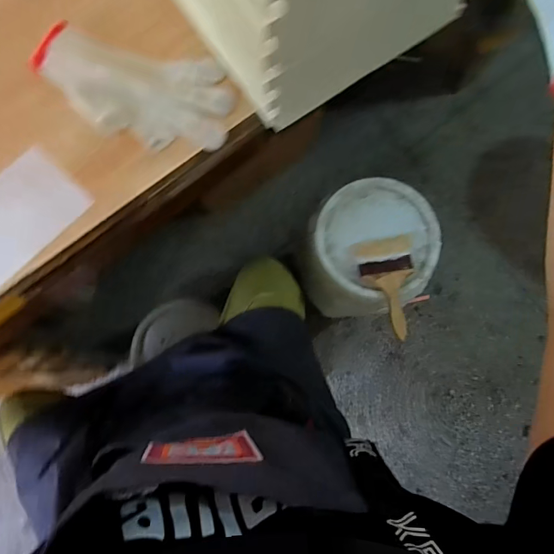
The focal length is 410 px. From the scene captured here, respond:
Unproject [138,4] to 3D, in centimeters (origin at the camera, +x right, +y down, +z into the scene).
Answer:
(-15.4, -30.6, 49.0)

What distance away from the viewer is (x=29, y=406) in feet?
2.26

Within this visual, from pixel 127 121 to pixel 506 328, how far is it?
3.800ft

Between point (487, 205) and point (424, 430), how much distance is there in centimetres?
71.3

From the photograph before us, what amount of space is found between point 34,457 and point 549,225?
0.69 meters

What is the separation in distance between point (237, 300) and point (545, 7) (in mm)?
584

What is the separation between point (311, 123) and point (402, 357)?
0.74 metres

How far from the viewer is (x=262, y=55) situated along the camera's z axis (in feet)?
1.13

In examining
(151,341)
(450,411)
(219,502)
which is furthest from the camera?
(450,411)

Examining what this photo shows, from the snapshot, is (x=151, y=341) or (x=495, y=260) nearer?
(x=151, y=341)

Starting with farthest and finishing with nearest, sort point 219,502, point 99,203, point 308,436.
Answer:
point 99,203 → point 308,436 → point 219,502

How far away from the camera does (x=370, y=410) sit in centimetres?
118.8

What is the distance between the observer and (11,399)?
72.8 cm

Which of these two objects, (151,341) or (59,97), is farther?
(151,341)

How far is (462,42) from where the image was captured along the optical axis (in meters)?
1.20

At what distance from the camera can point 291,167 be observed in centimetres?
123.5

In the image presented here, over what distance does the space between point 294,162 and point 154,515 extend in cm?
110.5

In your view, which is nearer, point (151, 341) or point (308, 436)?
point (308, 436)

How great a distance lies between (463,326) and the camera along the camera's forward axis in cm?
121.0

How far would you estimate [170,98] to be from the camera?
466 mm

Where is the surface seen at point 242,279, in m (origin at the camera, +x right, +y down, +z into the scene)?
(-0.061, 0.005, 0.745)

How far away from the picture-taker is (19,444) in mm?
632

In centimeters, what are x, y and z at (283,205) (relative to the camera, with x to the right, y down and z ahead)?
(2.3, -21.8, 127.4)
